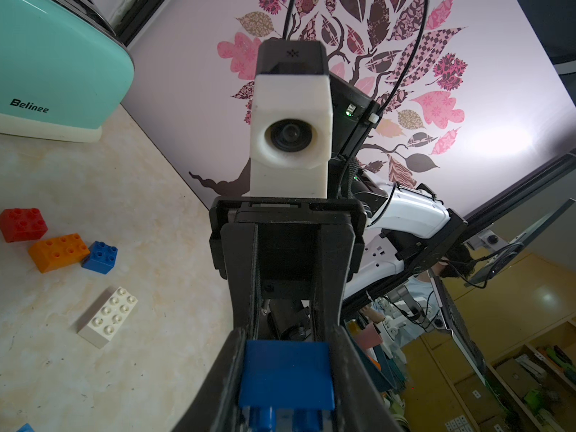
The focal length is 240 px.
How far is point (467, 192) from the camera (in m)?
0.70
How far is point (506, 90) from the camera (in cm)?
64.7
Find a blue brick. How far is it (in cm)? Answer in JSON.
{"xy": [100, 261], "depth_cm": 32.8}
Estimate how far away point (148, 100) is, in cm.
71.8
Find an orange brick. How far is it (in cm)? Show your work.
Position in the image: (57, 252)
Edges: (54, 238), (63, 266)
Size in pixels = √((63 − 54)² + (266 − 238)²) = 29 px
Physical size ≈ 3.4 cm
Depth = focal length × physical size / size in pixels = 240 × 3.4 / 29 = 28.1 cm
